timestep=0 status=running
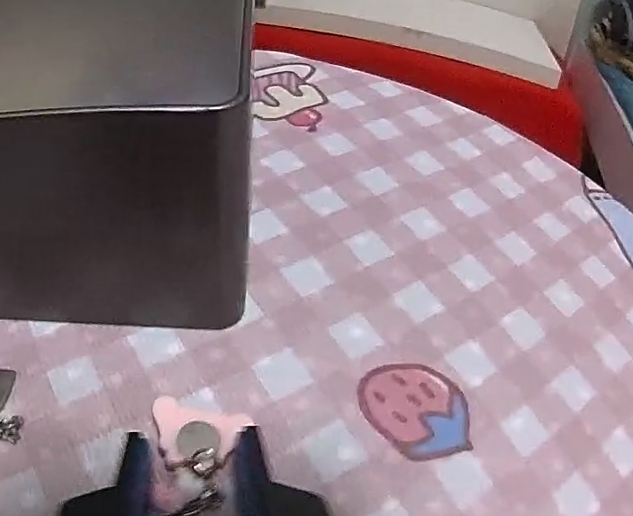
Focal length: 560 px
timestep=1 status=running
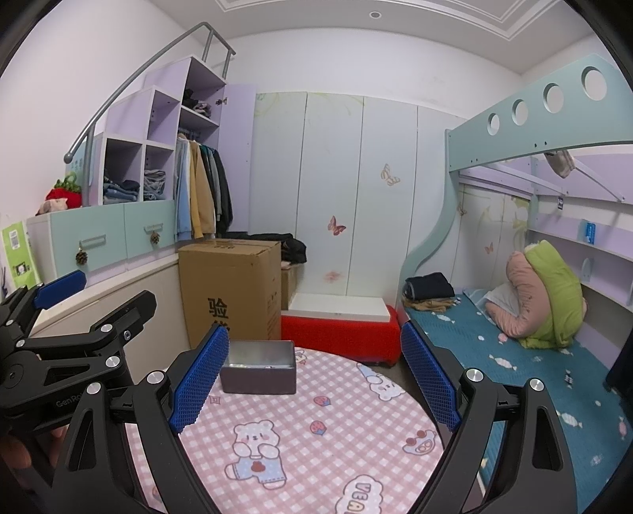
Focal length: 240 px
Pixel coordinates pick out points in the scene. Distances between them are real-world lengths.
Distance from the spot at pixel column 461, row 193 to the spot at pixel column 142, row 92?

210 centimeters

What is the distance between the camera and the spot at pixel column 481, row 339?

106 centimeters

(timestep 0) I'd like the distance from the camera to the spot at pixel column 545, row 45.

118 centimeters

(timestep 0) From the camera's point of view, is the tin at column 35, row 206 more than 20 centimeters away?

no

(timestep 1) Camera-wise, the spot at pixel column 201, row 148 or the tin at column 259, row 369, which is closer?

the tin at column 259, row 369

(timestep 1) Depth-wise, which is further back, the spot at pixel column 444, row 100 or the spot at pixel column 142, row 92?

the spot at pixel column 444, row 100

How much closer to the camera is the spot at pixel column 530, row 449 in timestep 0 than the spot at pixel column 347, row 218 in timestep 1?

153 centimeters

